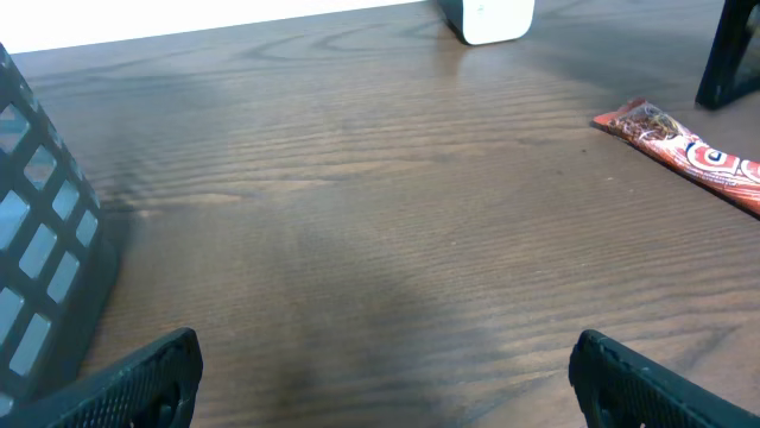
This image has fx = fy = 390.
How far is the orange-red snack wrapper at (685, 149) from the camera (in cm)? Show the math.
Physical size ≈ 3.2 cm
Edges: (675, 169), (694, 134)
Size in the image = sqrt((694 - 675)^2 + (169 - 134)^2) = 40 px
Distance = focal length * physical size / size in the image = 390 * 3.2 / 40 = 31.2 cm
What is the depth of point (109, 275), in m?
0.242
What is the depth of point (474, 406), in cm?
19.9
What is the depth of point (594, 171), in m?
0.314
